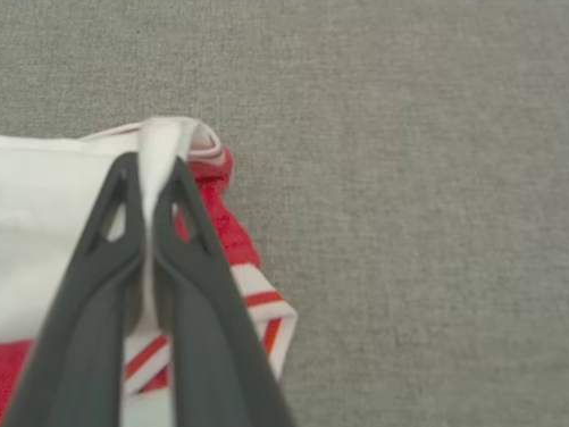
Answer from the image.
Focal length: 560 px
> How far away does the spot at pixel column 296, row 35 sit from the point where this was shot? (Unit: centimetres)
~22.4 centimetres.
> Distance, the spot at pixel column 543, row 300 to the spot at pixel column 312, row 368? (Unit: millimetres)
~73 millimetres.
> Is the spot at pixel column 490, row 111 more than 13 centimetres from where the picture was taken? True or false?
True.
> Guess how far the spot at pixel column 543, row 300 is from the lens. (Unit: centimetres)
~19.1 centimetres.
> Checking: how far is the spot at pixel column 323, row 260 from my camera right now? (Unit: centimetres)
~18.7 centimetres.
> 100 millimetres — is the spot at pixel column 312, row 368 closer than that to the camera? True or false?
False.
